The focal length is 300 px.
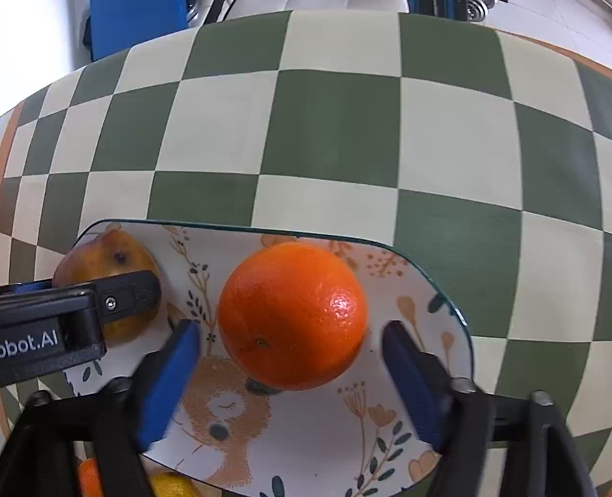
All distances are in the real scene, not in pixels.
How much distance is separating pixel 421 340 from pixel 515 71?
18.8 cm

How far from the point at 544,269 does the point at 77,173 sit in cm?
35.2

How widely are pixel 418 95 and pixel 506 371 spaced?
0.169 metres

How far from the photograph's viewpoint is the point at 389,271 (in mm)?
129

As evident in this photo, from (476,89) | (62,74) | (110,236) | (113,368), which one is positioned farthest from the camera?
(62,74)

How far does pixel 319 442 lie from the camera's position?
14.2 cm

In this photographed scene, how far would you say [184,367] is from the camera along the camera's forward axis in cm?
9.3

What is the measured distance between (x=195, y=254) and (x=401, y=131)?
133 millimetres

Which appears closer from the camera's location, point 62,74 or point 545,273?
point 545,273

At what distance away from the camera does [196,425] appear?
155mm

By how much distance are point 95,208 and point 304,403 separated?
204mm

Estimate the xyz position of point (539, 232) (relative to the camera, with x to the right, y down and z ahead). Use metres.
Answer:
(0.138, -0.009, 0.136)

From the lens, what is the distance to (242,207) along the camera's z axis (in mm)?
167

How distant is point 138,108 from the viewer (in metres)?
0.189

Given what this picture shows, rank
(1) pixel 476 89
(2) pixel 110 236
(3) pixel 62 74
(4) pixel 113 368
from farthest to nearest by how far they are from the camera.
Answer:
(3) pixel 62 74 > (4) pixel 113 368 > (1) pixel 476 89 > (2) pixel 110 236

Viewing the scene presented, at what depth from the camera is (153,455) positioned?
0.141 metres

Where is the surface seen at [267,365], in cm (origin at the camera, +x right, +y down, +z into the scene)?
(-1.4, 4.4, 10.6)

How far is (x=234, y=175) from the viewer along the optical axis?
0.170 meters

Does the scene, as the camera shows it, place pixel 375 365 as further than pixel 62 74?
No

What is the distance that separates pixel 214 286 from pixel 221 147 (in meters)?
0.084

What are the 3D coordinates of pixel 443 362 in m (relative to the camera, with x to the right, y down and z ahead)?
(0.066, 0.054, 0.124)

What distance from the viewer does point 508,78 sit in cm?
14.2

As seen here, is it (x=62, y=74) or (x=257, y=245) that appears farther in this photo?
(x=62, y=74)
